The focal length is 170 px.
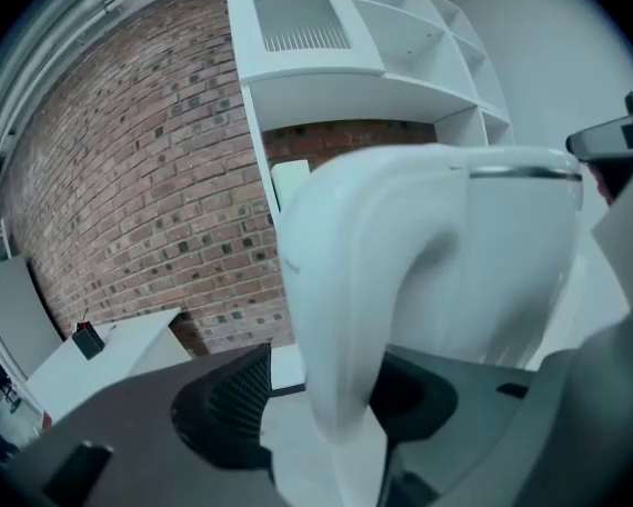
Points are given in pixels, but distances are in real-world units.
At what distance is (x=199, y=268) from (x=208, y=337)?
14.71 inches

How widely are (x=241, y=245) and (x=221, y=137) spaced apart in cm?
41.3

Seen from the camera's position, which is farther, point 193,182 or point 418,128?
point 418,128

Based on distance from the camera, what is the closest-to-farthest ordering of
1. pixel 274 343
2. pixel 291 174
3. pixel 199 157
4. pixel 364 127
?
pixel 291 174, pixel 199 157, pixel 364 127, pixel 274 343

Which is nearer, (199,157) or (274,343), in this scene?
(199,157)

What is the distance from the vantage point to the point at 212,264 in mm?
616

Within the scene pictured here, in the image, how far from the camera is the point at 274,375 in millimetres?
706

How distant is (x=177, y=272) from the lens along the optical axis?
0.59m

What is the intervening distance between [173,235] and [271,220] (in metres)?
0.41

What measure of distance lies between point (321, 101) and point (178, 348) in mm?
1000

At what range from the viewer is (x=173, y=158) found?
47.2 cm

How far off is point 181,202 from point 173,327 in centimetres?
61.1

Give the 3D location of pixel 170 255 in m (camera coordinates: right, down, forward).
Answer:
(-0.603, 0.003, 0.566)

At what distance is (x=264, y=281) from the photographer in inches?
26.76

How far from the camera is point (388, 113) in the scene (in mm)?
472

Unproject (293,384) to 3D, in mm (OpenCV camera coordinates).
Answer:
(-108, 612, 661)

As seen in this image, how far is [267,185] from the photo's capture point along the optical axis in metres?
0.29

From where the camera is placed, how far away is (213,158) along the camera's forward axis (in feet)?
1.67

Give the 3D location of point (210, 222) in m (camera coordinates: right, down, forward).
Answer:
(-0.401, -0.118, 0.572)

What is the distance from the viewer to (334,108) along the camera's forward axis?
0.41 meters

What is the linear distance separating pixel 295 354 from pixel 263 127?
3.144 feet

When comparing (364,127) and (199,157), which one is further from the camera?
(364,127)

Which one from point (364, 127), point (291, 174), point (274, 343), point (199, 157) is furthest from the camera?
point (274, 343)
